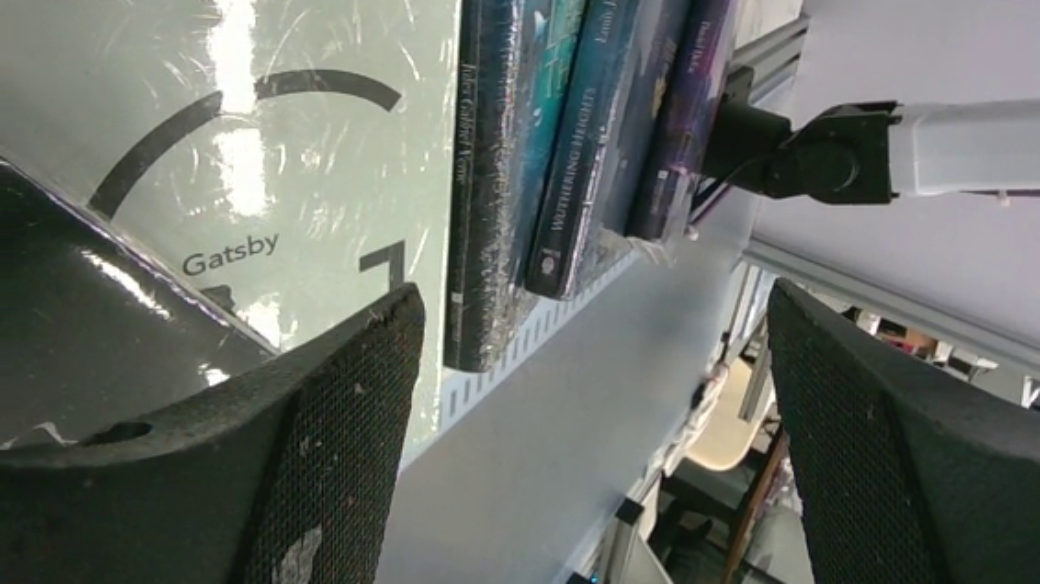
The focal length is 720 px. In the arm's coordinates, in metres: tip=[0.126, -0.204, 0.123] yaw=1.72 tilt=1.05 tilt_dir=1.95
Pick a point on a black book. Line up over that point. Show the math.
Black book: pixel (94, 324)
Spot straight below the gripper: (306, 164)
Error right in the picture ≈ -0.059 m
Error up in the picture ≈ -0.001 m
Picture right, in the arm's axes = (cos(yaw), sin(yaw)) = (cos(1.72), sin(1.72)) = (-0.149, 0.989)
Picture up, in the arm's axes = (-sin(yaw), cos(yaw)) = (-0.989, -0.149)
Move = error right · picture right + error up · picture up = -0.059 · (-0.149, 0.989) + (-0.001) · (-0.989, -0.149) = (0.010, -0.058) m
Goal = tip + move = (0.126, -0.204) + (0.010, -0.058) = (0.136, -0.262) m
Distance to move = √(0.010² + (-0.058)²) = 0.059 m
Lined up to begin with (within 0.02 m)? 0.059 ≥ 0.02, so no
